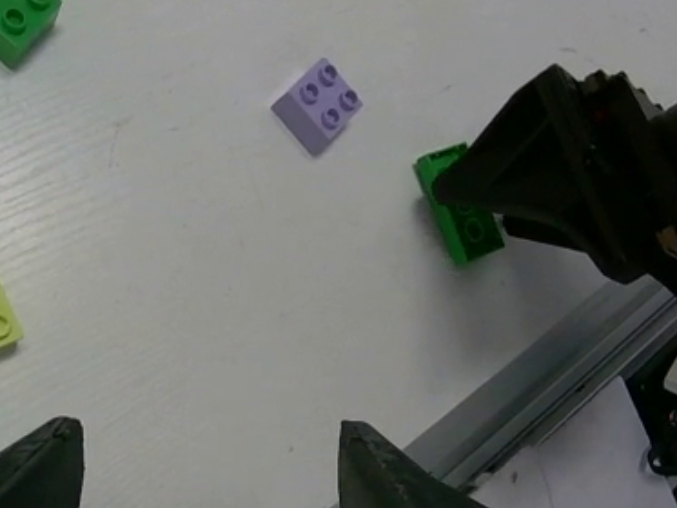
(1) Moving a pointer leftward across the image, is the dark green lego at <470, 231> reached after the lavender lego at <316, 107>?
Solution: no
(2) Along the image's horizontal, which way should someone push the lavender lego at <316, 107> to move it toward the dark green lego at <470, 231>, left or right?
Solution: right
